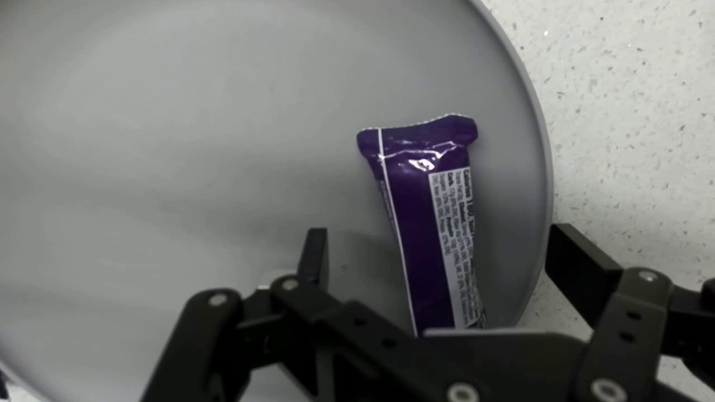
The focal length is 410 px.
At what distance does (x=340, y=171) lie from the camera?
0.602 feet

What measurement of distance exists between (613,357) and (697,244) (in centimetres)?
19.3

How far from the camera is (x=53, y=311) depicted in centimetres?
19.1

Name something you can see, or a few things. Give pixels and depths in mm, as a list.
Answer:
- purple wrapped bar [424,223]: 168 mm

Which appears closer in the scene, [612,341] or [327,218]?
[612,341]

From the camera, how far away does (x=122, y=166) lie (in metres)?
0.175

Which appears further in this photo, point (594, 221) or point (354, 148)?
point (594, 221)

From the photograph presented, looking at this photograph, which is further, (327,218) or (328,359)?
(327,218)

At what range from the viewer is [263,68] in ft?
0.546

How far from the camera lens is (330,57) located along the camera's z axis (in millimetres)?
167

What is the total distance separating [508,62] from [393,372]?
134 mm

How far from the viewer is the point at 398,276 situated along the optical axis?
204 mm

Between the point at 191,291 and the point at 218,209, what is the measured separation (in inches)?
1.79

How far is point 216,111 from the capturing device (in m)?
0.171

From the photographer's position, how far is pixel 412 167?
0.540 ft

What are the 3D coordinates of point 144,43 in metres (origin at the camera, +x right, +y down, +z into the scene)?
(-0.085, -0.060, 0.160)

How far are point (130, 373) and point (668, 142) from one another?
290mm

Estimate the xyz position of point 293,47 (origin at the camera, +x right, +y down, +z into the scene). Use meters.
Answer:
(-0.027, -0.060, 0.165)
